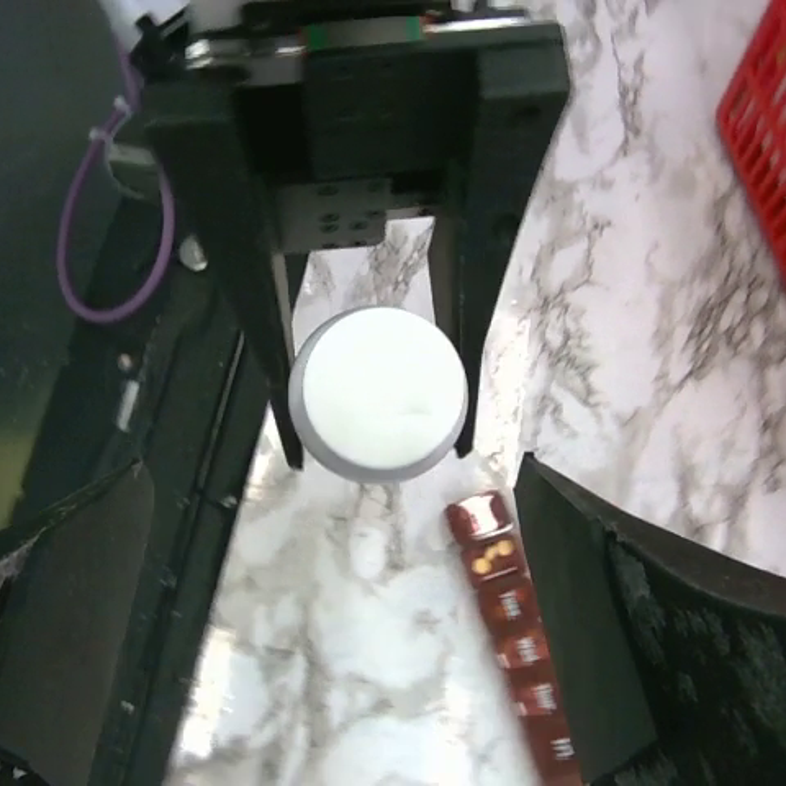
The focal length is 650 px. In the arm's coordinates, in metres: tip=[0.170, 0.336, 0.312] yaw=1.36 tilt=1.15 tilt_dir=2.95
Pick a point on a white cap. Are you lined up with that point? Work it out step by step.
White cap: at (377, 388)
Spot straight below the gripper: (365, 548)
Error right in the image: about 0.011 m
Error up in the image: about 0.021 m
Image right, in the arm's axes = (cos(yaw), sin(yaw)) = (cos(1.36), sin(1.36)) = (0.209, 0.978)
Image up, in the arm's axes = (-sin(yaw), cos(yaw)) = (-0.978, 0.209)
Move = error right * image right + error up * image up = 0.011 * (0.209, 0.978) + 0.021 * (-0.978, 0.209) = (-0.018, 0.015) m
Target = tip + move = (0.170, 0.336) + (-0.018, 0.015) = (0.152, 0.351) m
Distance to move = sqrt((-0.018)^2 + 0.015^2) = 0.023 m
Lined up (within 0.02 m)? 0.023 >= 0.02, so no
